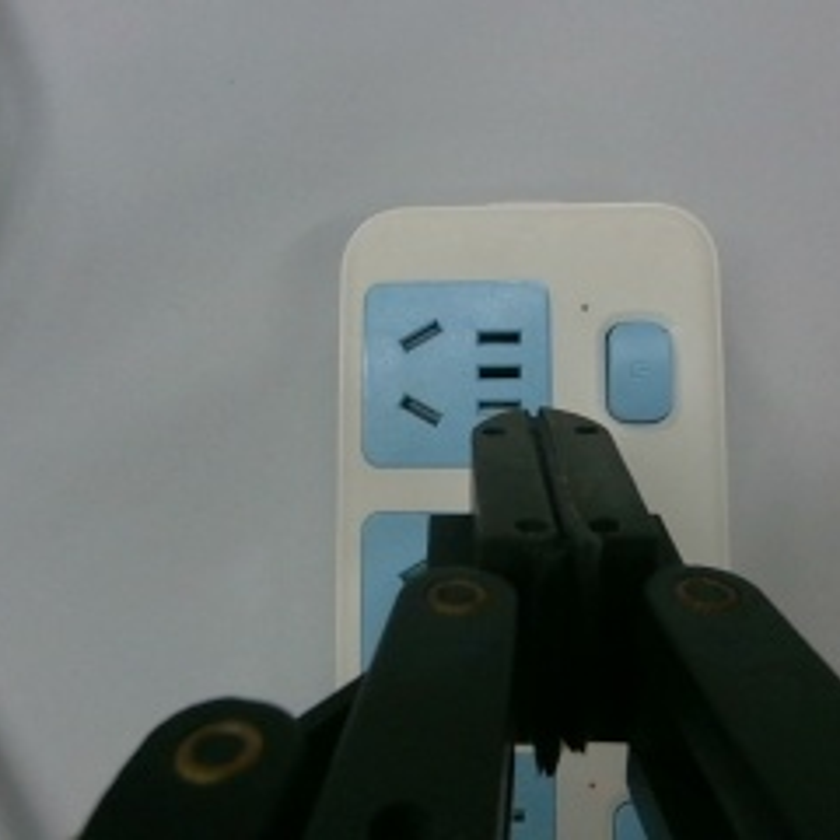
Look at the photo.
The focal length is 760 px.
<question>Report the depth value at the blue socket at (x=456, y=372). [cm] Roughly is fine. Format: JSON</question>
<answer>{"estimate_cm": 14}</answer>
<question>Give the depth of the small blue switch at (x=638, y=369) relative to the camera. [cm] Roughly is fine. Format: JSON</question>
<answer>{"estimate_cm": 14}</answer>
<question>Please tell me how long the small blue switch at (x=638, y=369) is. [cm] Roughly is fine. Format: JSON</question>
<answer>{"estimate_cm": 2}</answer>
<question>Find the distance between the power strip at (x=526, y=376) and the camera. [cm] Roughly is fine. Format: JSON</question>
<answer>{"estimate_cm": 14}</answer>
